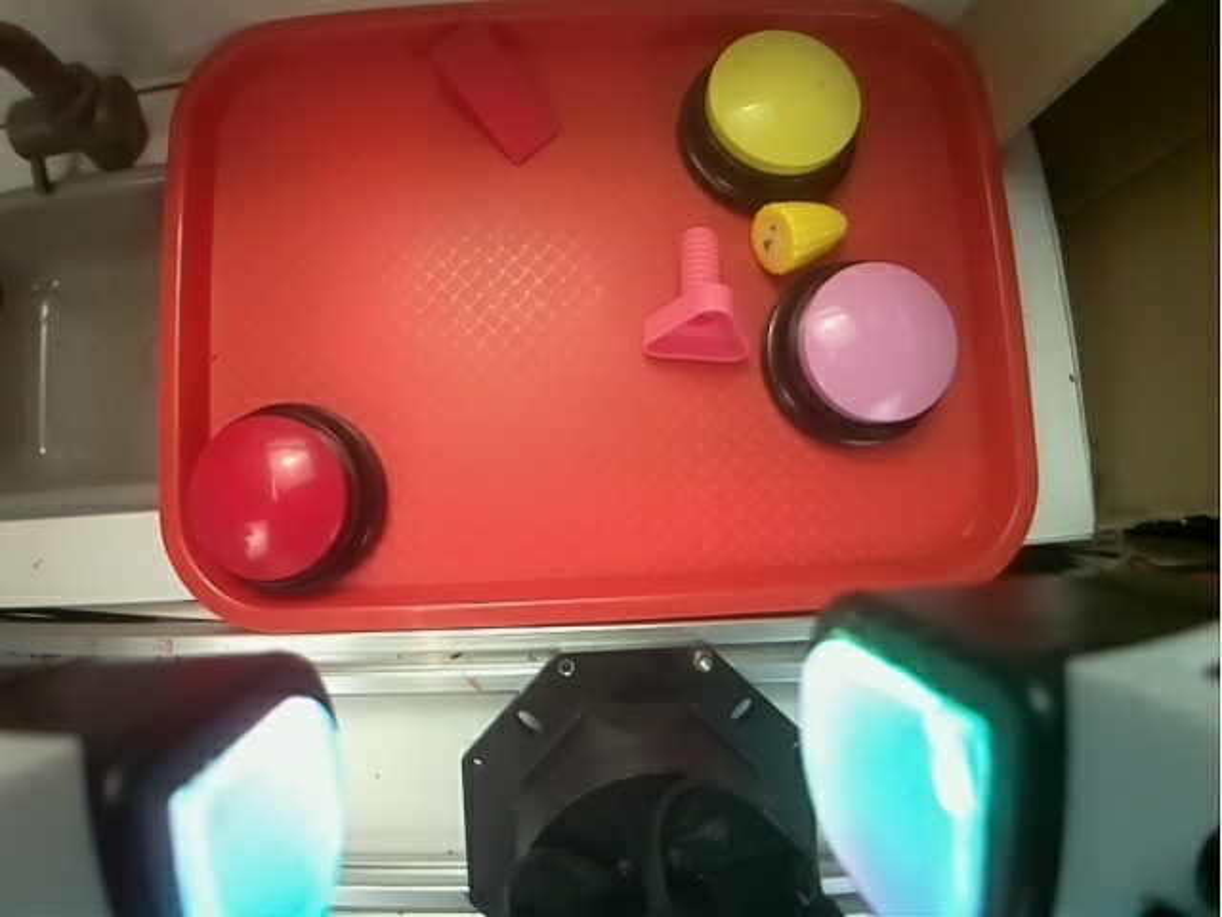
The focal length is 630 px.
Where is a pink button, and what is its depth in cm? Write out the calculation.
Location: (875, 335)
Endpoints: (877, 262), (877, 423)
Span in pixels = 423 − 262 = 161 px
Real span ≈ 7.1 cm
Depth = focal length × real span / span in pixels = 630 × 7.1 / 161 = 27.8 cm
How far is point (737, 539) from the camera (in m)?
0.299
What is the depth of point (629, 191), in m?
0.309
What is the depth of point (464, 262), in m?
0.306
